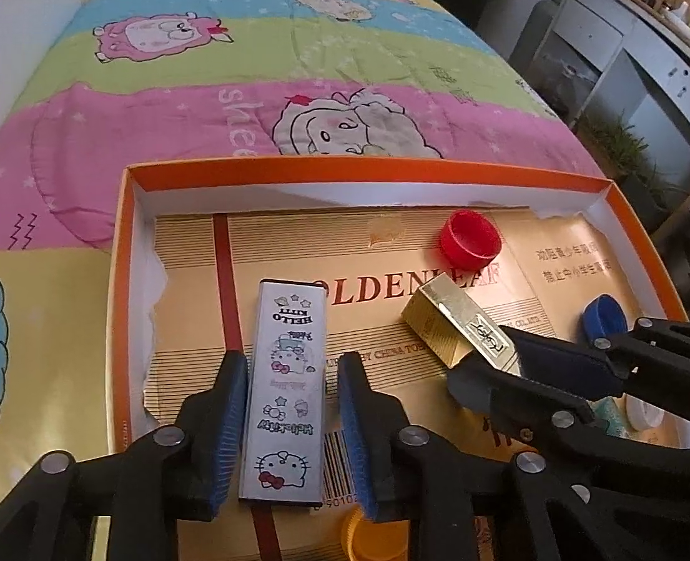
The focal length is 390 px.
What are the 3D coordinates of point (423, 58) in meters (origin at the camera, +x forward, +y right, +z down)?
(0.316, 0.080, -0.206)

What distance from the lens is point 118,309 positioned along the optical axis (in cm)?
9.9

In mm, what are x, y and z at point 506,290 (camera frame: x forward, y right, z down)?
(179, 80, 6)

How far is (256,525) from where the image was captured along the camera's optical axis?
0.099m

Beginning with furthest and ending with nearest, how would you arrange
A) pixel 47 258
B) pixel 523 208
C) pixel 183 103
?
pixel 523 208 > pixel 183 103 > pixel 47 258

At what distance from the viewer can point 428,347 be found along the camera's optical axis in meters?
0.150

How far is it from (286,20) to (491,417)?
1.157 ft

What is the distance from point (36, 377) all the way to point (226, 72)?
0.220 meters

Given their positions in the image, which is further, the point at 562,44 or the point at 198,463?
the point at 562,44

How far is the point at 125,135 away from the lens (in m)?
0.174

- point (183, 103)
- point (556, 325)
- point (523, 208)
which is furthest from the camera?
point (523, 208)

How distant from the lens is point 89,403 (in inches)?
4.17

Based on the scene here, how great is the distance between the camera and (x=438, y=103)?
0.885 ft

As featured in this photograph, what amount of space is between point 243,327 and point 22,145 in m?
0.175

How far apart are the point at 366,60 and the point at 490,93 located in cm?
12.4

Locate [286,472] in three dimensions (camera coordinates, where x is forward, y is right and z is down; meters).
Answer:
(0.101, -0.015, 0.056)

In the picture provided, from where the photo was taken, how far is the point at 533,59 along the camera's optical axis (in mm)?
1266

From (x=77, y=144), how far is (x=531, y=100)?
0.404 m

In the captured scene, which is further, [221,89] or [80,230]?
[221,89]

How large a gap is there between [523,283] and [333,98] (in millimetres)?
164

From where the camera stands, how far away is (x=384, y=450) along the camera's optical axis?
7.9 cm

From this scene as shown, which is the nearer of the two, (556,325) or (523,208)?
(556,325)

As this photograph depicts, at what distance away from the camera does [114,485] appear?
0.061 meters
